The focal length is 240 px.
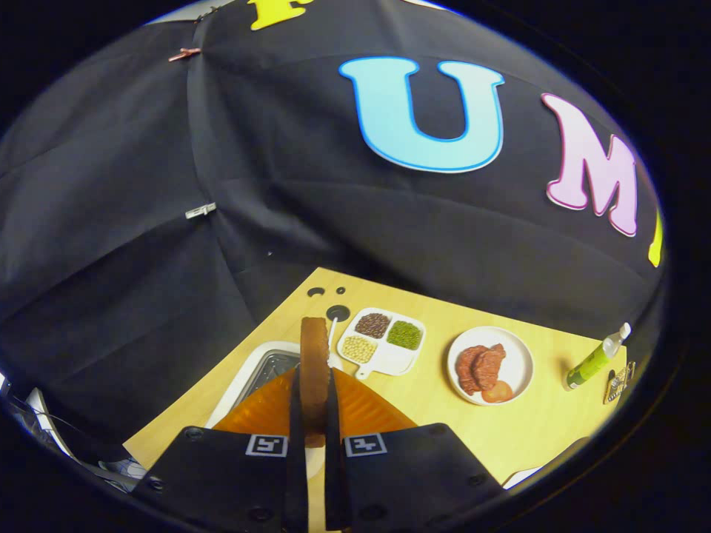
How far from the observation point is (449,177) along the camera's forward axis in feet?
1.418

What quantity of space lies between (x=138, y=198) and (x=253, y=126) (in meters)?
0.373

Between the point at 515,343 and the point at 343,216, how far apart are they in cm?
53.2

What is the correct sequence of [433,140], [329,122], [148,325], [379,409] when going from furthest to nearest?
[148,325], [329,122], [433,140], [379,409]

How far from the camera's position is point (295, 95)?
1.349 ft

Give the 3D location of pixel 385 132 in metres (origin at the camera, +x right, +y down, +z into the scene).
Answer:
(0.072, -0.307, 0.419)

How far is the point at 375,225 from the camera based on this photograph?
1.885 ft

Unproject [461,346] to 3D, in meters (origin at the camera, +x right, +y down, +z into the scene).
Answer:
(0.214, 0.173, 0.424)

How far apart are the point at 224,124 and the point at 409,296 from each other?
74.0 cm

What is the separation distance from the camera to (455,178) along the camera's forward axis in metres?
0.429

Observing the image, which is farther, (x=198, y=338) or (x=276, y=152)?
(x=198, y=338)

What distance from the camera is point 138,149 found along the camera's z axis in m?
0.355

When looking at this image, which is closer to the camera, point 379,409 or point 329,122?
point 379,409

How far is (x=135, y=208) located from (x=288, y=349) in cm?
57.4

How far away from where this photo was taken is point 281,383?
0.375 feet

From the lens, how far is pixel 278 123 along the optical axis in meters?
0.475

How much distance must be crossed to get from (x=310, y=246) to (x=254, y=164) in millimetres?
320

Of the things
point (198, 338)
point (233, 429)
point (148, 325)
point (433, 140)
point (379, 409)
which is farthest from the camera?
point (198, 338)

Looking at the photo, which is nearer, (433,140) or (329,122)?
(433,140)

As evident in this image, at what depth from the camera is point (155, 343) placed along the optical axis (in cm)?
51.4

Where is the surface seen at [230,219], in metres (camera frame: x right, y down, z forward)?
(-0.383, -0.174, 0.674)

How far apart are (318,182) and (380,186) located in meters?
0.157

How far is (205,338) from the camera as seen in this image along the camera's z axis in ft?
2.190
